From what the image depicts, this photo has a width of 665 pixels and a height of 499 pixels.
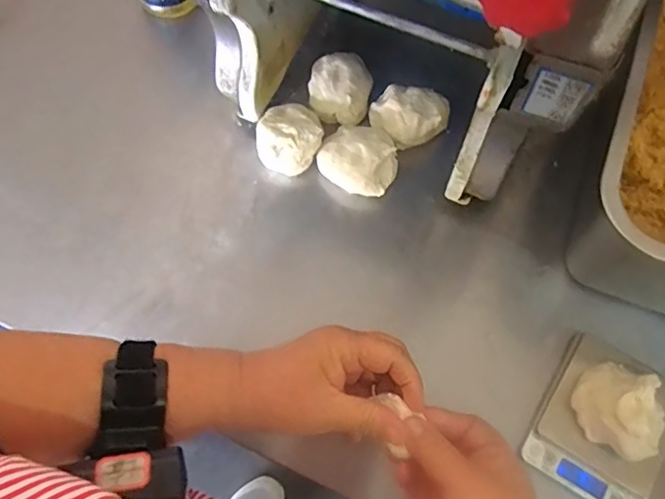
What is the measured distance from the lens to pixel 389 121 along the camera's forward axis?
0.547m

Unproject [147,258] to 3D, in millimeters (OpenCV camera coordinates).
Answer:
(-173, 9, 532)

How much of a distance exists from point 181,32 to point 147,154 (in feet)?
0.551

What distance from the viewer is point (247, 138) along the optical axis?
0.577m

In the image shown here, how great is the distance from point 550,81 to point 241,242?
1.042 ft

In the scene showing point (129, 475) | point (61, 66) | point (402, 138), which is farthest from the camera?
point (61, 66)

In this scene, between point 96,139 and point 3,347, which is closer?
point 3,347

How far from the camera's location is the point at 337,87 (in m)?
0.553

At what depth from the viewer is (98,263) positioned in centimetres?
53.3

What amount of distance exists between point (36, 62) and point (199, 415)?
0.477m

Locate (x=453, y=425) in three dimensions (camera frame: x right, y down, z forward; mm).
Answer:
(79, 115, 357)

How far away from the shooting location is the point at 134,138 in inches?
23.37

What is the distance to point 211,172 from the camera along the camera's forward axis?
566 mm

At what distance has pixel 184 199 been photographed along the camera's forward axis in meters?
0.556

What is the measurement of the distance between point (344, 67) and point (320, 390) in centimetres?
34.6

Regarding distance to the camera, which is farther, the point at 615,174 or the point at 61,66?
the point at 61,66

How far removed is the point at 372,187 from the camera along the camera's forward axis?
0.528 metres

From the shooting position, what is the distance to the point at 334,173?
529 mm

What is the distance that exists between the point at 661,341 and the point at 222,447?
0.938m

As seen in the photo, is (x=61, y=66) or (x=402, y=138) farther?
(x=61, y=66)

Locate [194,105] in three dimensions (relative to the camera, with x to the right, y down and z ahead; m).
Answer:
(-0.147, -0.155, 0.607)

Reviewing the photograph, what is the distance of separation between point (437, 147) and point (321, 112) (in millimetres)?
125

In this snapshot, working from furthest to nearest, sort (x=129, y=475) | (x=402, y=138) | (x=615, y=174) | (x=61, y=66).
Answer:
(x=61, y=66), (x=402, y=138), (x=615, y=174), (x=129, y=475)
